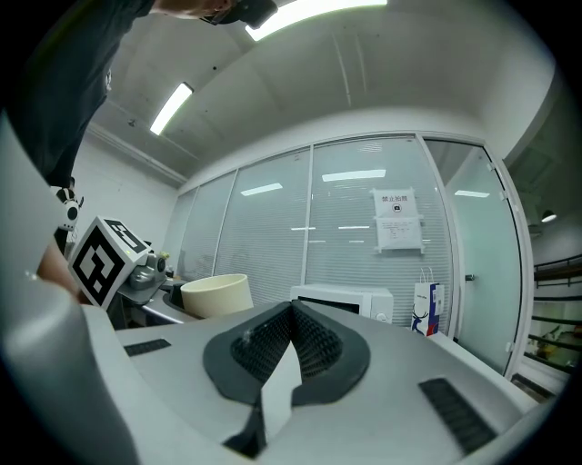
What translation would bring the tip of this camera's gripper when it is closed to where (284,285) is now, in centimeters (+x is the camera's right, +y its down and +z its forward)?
(-4.3, 35.7, 94.2)

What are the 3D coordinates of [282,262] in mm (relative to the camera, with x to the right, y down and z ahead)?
(-67, 231, 1114)

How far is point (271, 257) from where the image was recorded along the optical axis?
1172 mm

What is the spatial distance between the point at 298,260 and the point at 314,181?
0.720 metres

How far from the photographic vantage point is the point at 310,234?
1077 mm

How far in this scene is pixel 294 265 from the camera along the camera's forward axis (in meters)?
1.060

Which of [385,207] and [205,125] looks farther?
[205,125]

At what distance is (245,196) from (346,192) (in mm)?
1101

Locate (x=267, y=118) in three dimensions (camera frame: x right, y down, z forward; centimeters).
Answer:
(-38.5, -196.0, 191.3)

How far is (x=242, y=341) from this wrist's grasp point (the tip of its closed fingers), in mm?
55

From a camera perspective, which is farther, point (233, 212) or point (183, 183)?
point (183, 183)

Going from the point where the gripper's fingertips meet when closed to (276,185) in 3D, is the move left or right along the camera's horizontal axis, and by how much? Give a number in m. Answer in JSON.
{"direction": "left", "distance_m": 0.135}

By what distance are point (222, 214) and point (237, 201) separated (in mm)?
289

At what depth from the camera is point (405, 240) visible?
76.8 centimetres

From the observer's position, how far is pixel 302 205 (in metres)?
1.181

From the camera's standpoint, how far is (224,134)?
2296 millimetres

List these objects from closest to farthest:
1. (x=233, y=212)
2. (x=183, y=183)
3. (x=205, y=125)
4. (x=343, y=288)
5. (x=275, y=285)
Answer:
(x=343, y=288) → (x=275, y=285) → (x=233, y=212) → (x=205, y=125) → (x=183, y=183)

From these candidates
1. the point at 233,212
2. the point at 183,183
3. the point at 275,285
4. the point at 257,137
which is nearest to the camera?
the point at 275,285

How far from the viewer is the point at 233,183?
1741 mm

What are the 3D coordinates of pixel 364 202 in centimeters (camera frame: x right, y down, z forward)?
(56.1, -24.3, 96.1)

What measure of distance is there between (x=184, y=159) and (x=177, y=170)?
0.353 metres

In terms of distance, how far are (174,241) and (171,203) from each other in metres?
1.183

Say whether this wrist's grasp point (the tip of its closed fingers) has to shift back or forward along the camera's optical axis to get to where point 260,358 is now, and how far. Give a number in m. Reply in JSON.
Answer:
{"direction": "back", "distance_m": 0.045}

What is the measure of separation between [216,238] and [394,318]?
1877mm

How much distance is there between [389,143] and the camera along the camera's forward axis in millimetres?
980

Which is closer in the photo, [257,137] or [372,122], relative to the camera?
[372,122]

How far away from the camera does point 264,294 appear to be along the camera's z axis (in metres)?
1.098
